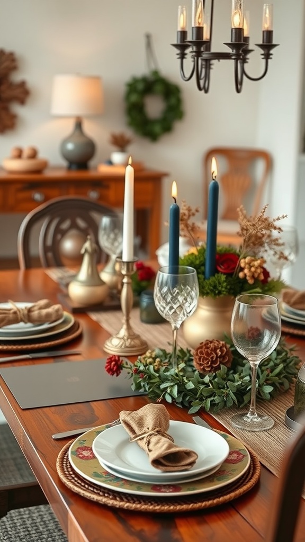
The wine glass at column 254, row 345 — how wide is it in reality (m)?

My estimate is 0.07 m.

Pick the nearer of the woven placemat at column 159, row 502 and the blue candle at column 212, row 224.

The woven placemat is closer to the camera.

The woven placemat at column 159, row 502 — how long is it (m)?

Roughly 0.29 m at its longest.

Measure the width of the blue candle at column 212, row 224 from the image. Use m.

I'd estimate 0.02 m.

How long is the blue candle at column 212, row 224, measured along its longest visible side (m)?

I'd say 0.25 m.

